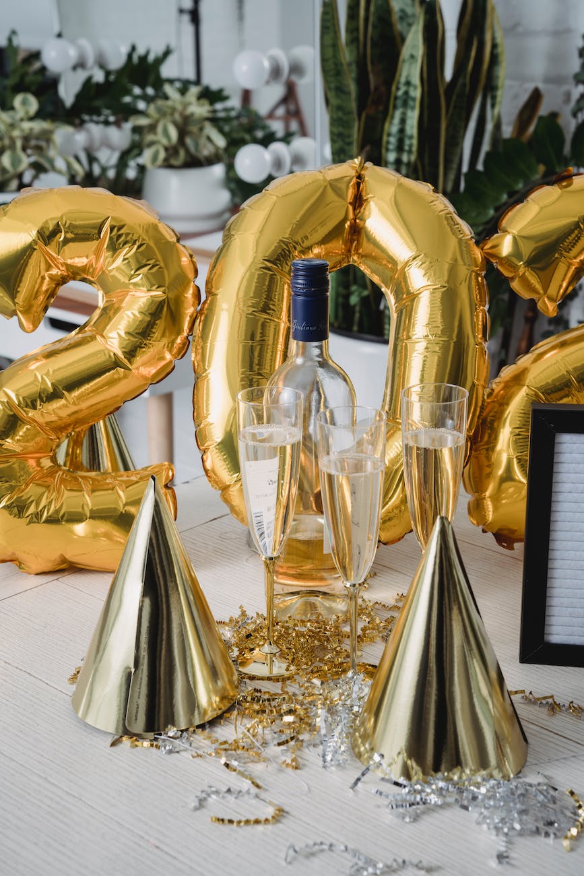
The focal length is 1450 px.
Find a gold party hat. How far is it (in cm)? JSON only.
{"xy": [441, 682], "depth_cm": 98.2}
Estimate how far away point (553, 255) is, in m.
1.31
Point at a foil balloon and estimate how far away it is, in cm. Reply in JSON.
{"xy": [339, 236], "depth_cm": 135.1}
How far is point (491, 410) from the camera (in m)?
1.32
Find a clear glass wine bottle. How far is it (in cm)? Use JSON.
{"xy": [320, 393], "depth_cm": 123.7}
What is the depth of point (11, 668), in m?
1.15
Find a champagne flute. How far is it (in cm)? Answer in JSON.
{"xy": [269, 494], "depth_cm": 106.7}
